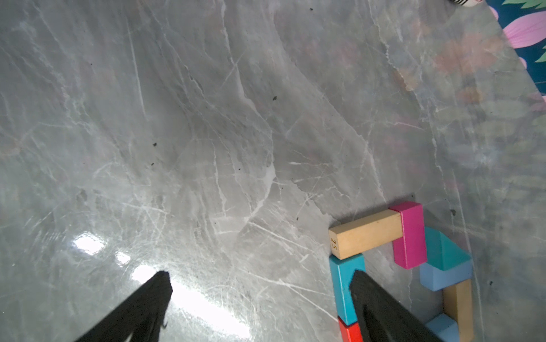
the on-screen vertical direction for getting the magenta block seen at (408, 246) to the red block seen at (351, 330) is down
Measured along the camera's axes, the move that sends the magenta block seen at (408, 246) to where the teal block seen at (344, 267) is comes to 7.4 centimeters left, 1.3 centimeters down and 1.6 centimeters back.
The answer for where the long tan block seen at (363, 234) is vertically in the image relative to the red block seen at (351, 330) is up.
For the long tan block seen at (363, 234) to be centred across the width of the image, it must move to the left.
